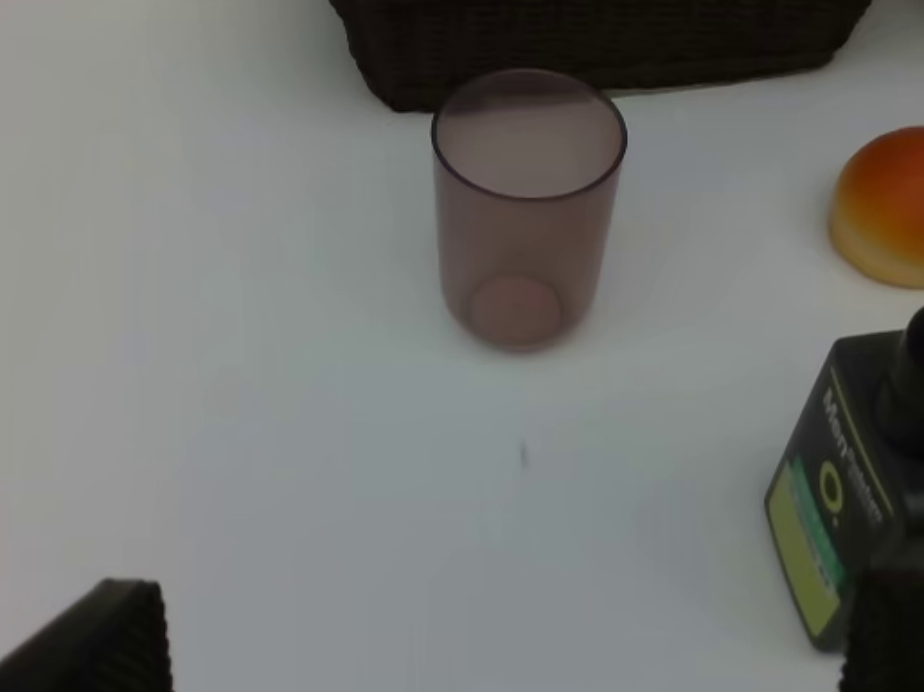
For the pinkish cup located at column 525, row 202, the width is 6 centimetres.
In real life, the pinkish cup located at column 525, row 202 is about 11 centimetres long.
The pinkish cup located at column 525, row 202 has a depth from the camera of 35 centimetres.
